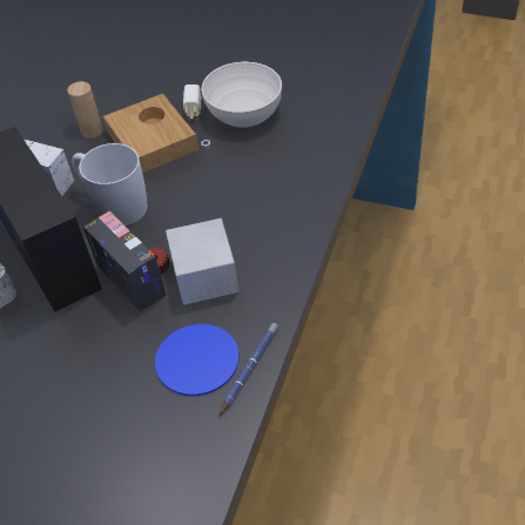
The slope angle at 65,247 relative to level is 90°.
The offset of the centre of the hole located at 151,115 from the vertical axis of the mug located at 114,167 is 15.8 cm.
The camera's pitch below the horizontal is 49°.
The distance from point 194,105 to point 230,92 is 6.3 cm.
